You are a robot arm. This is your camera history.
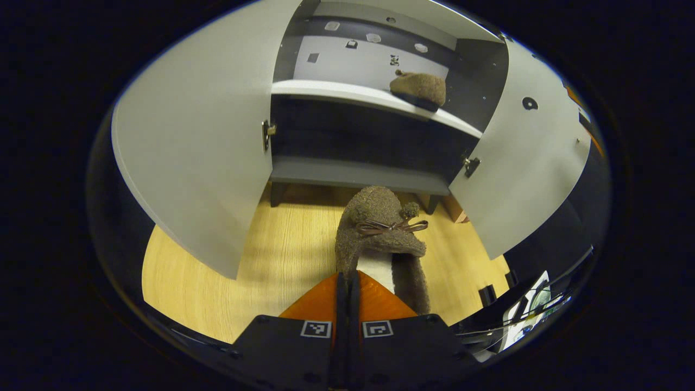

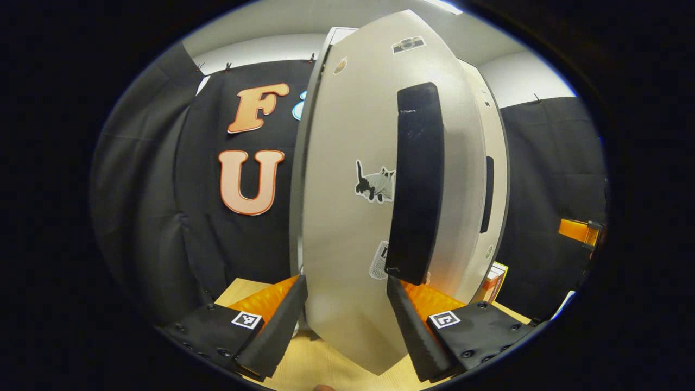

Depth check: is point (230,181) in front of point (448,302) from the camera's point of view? no
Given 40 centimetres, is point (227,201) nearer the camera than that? no
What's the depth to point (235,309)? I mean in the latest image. The camera is 6.8 centimetres from point (235,309).
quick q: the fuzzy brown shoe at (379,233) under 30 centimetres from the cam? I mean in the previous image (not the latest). yes
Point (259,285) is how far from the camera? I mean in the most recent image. Somewhere near 64.0 centimetres.
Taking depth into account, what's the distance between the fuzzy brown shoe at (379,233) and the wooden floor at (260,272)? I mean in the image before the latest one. ~27.6 centimetres
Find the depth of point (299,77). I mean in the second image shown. It's about 68.7 centimetres away.
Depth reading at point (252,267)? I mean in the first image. I'd say 28.8 centimetres.
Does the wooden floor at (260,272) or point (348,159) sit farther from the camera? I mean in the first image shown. Probably point (348,159).
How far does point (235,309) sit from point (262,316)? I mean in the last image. Estimated: 1.9 centimetres.
